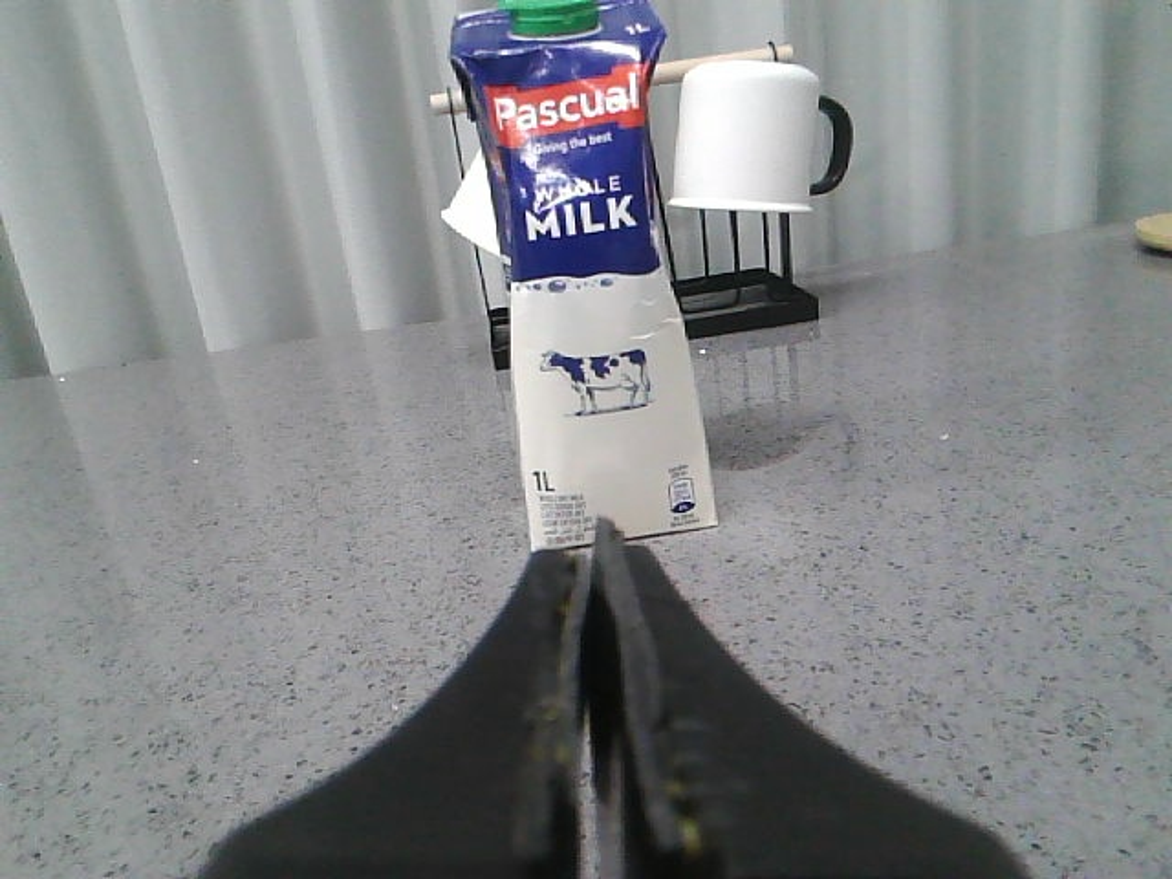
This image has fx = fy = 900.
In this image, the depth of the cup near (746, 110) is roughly 541 millimetres.
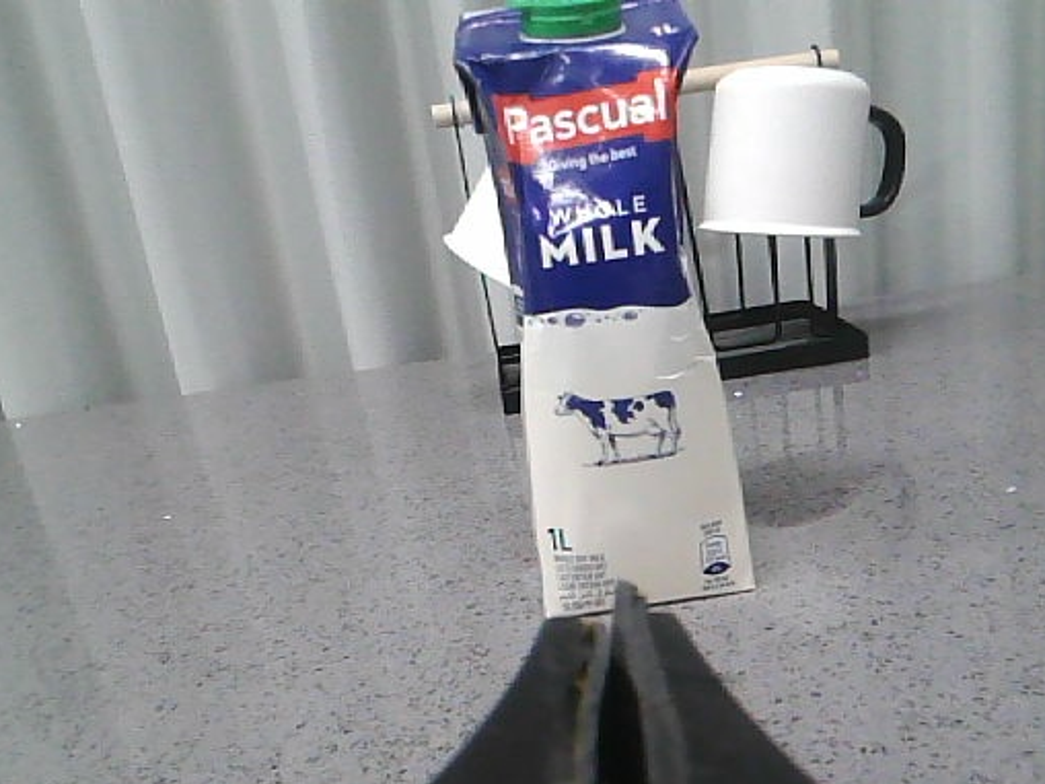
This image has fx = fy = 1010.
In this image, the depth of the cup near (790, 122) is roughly 541 millimetres.
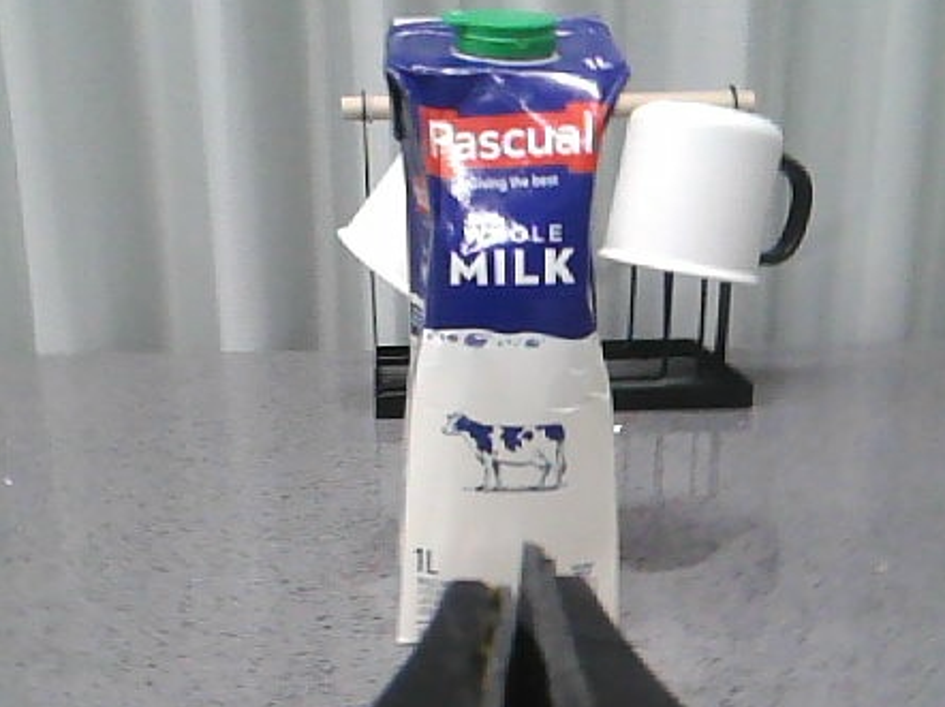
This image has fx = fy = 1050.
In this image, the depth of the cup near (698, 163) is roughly 559 millimetres.
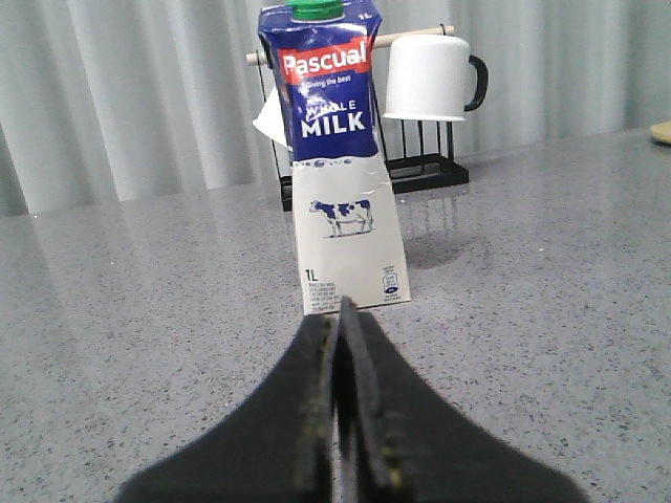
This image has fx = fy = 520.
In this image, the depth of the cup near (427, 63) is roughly 541 millimetres.
